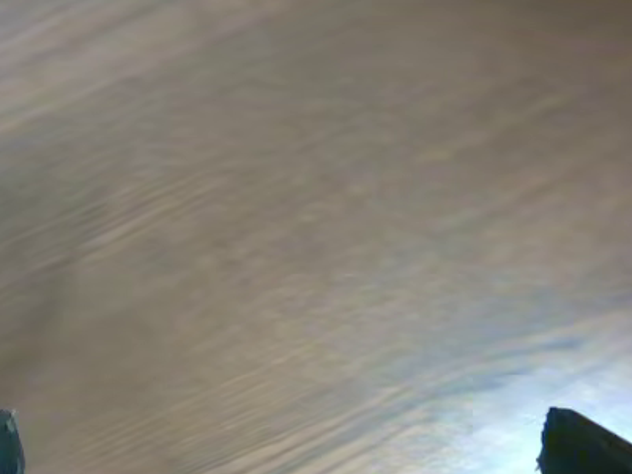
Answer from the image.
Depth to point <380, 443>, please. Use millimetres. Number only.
286
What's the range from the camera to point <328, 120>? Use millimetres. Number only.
329
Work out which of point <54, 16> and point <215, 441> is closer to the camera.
point <215, 441>
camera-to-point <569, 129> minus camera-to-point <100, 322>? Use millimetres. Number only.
49
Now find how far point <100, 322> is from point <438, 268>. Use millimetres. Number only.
203
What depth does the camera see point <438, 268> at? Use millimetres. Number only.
311
